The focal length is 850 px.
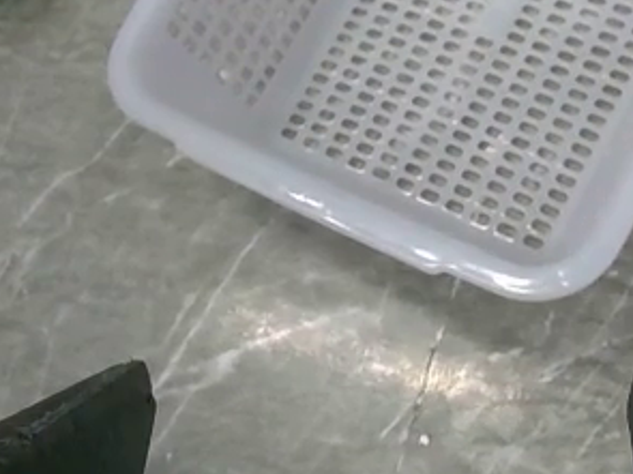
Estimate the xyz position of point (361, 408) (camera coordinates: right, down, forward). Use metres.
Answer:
(0.024, 0.091, 0.443)

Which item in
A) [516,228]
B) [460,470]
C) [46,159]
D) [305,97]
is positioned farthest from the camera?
[46,159]

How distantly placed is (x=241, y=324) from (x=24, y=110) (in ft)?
0.722

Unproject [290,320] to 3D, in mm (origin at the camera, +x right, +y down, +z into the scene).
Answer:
(-14, 47, 472)

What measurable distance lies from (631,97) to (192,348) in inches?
11.09

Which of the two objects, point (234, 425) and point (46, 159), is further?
point (46, 159)

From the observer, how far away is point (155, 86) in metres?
0.434

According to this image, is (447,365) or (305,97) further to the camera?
(305,97)

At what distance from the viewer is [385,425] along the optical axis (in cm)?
43.6

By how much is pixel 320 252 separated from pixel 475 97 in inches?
4.88

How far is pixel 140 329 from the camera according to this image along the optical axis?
19.70 inches

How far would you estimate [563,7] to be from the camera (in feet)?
1.585

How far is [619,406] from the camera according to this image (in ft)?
1.315

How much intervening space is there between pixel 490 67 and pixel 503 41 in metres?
0.018

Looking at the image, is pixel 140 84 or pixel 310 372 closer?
pixel 140 84

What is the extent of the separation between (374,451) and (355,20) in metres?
0.257

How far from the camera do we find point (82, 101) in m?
0.566

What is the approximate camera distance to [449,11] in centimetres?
50.4

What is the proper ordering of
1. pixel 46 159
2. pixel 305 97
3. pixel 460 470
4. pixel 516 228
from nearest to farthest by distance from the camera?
pixel 460 470 → pixel 516 228 → pixel 305 97 → pixel 46 159

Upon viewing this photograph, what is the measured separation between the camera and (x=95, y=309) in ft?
1.687

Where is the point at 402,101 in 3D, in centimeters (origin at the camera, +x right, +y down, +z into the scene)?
(5.0, -7.8, 49.2)

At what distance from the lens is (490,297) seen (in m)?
0.440

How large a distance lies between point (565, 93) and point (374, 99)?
0.364 ft
